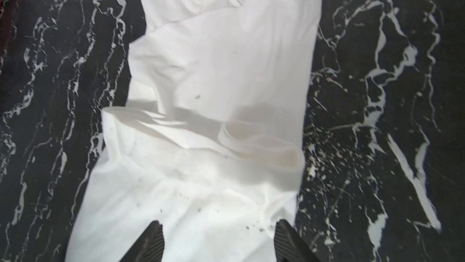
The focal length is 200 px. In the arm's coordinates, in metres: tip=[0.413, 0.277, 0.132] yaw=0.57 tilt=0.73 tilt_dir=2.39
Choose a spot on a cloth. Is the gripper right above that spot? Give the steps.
Cloth: pixel (178, 131)
Where the gripper would land: (243, 200)
Gap right in the picture ≈ -0.066 m
Gap up in the picture ≈ 0.064 m
Picture right, in the arm's axes = (cos(yaw), sin(yaw)) = (cos(0.57), sin(0.57)) = (0.842, 0.540)
Picture up, in the arm's axes = (-sin(yaw), cos(yaw)) = (-0.540, 0.842)
Move = gap right × picture right + gap up × picture up = -0.066 × (0.842, 0.540) + 0.064 × (-0.540, 0.842) = (-0.090, 0.018) m
Target = tip + move = (0.413, 0.277) + (-0.090, 0.018) = (0.323, 0.295) m
Distance to move = √((-0.090)² + 0.018²) = 0.092 m
Lined up (within 0.02 m)? 0.092 ≥ 0.02, so no
